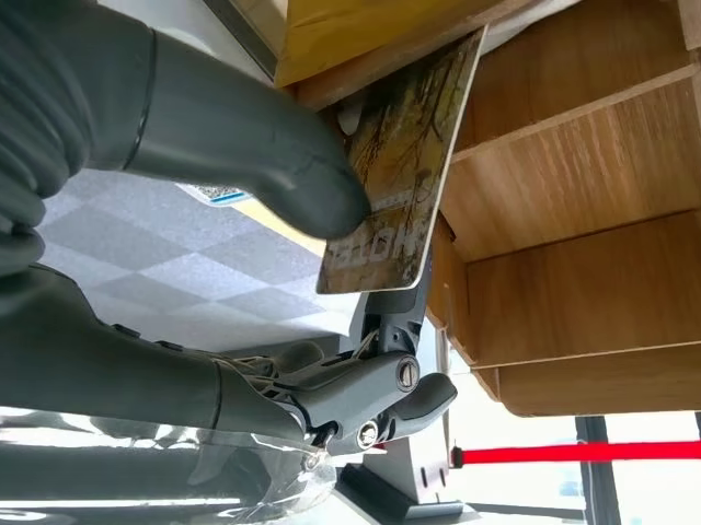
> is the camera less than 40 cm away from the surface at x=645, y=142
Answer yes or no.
Yes
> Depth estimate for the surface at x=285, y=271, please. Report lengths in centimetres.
Approx. 249.3 cm
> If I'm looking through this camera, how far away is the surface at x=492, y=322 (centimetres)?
Approx. 20.2 cm
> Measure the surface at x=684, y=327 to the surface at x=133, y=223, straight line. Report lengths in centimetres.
Approx. 220.2 cm
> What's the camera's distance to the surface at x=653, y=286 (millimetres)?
Approx. 168 mm
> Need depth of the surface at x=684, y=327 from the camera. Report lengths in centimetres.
Approx. 15.6 cm
